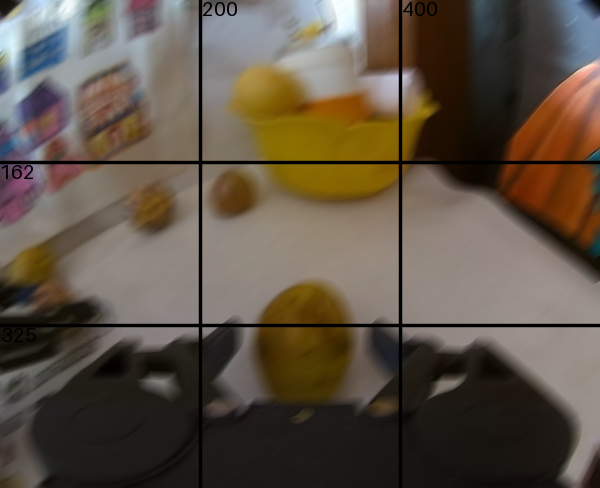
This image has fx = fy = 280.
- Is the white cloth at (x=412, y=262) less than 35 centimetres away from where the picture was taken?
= yes
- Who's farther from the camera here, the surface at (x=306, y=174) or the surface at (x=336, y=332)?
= surface at (x=306, y=174)
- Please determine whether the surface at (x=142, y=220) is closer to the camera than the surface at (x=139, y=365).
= no
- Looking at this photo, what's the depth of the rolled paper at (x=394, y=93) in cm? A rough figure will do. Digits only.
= 24
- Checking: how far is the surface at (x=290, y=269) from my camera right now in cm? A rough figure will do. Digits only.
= 22
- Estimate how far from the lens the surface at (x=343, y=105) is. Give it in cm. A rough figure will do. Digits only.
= 23
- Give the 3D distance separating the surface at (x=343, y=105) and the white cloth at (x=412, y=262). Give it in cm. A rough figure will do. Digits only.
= 15
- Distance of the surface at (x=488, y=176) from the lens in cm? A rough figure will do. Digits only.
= 46
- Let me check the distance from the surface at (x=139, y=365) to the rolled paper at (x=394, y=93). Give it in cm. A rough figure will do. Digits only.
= 30
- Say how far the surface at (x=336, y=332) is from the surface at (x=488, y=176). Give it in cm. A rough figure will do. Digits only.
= 52
